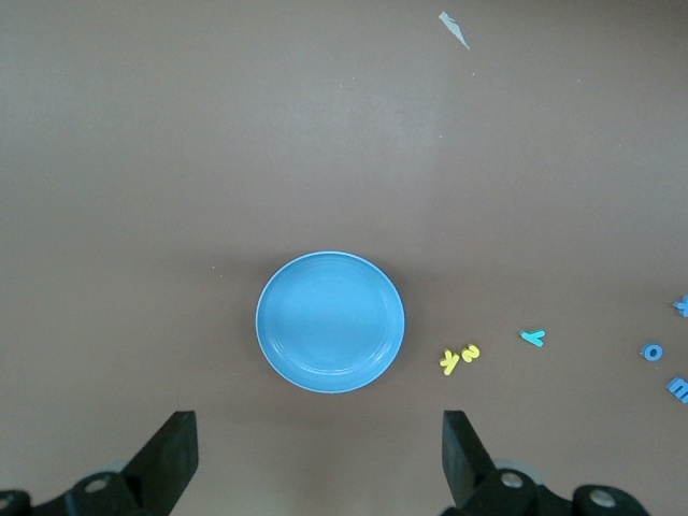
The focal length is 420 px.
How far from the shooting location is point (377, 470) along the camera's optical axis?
62.4 cm

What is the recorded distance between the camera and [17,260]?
555mm

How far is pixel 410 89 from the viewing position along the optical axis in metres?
0.520

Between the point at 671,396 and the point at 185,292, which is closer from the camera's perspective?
the point at 185,292

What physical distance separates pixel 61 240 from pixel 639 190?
77.1cm

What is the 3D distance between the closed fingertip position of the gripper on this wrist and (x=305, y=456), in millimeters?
509

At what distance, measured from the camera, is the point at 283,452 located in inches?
24.23

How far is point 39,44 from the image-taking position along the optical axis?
505mm

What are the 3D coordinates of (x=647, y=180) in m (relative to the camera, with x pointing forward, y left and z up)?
(0.545, -0.397, 0.109)

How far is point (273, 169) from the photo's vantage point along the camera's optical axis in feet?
1.761

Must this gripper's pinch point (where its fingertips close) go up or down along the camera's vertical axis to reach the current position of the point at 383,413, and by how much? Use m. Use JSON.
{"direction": "down", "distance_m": 0.157}

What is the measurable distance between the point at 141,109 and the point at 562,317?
626 mm

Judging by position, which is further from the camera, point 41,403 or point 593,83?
point 41,403

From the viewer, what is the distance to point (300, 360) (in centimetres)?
57.9

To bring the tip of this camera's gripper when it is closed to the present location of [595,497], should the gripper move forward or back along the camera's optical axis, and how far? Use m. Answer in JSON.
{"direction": "back", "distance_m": 0.069}

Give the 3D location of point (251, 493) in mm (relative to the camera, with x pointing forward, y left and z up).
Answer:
(628, 146, -351)

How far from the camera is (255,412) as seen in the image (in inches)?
23.73

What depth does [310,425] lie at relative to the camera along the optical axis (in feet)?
1.993

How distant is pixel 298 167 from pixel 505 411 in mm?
457

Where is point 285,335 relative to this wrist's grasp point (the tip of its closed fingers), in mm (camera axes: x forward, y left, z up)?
(409, 75, -38)

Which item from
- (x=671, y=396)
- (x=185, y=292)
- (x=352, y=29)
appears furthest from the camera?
(x=671, y=396)

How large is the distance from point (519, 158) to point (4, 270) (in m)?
0.702

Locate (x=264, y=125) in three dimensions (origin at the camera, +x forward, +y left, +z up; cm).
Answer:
(52.6, 10.4, 17.4)

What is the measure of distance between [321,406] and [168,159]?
398 mm

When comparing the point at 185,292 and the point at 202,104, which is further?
the point at 185,292

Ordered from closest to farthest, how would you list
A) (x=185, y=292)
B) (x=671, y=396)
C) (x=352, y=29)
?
(x=352, y=29) < (x=185, y=292) < (x=671, y=396)

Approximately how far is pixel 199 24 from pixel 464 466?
1.836 feet
